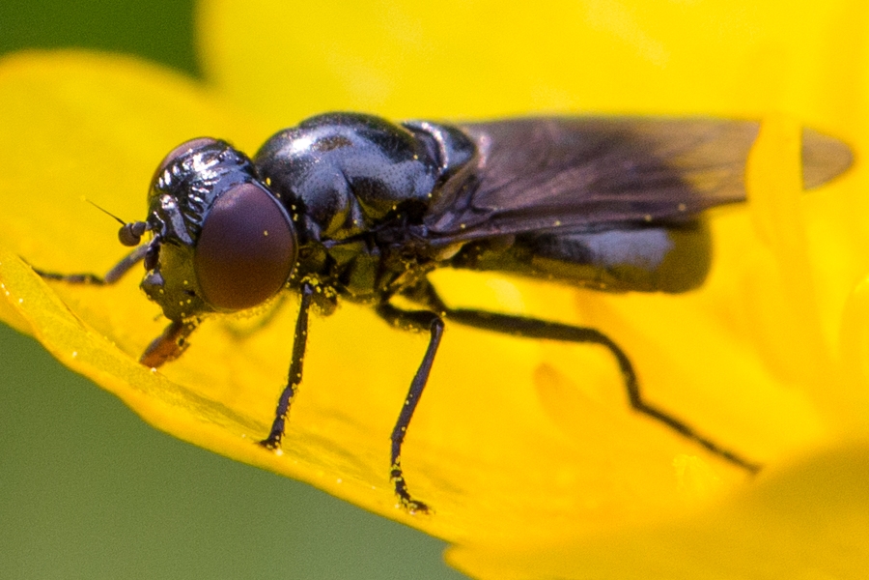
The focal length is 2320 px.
- real length of the fly (cm)? A rough figure will do. Format: JSON
- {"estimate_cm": 1}
- Tell me how far into the scene the fly sits, measured from the camera. I need it in cm. A rough figure will do. Format: JSON
- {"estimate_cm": 3}
